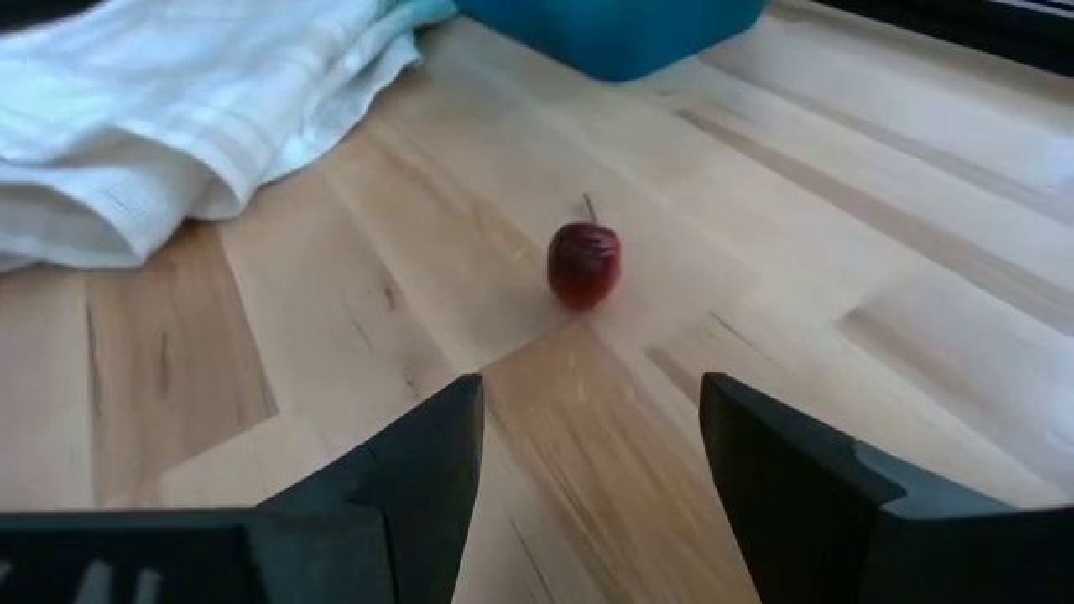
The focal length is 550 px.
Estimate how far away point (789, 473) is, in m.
0.074
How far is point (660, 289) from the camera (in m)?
0.161
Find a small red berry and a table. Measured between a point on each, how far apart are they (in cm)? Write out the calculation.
Small red berry: pixel (584, 265), depth ~ 14.6 cm
Table: pixel (940, 319), depth ~ 14.5 cm
Offset in the image plane ~ 9.7 cm
Depth offset = 14.6 - 14.5 = 0.1 cm
Straight-line distance = sqrt(offset in the image plane**2 + depth offset**2) = sqrt(9.7**2 + 0.1**2) = 9.7 cm
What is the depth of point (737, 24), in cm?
27.0
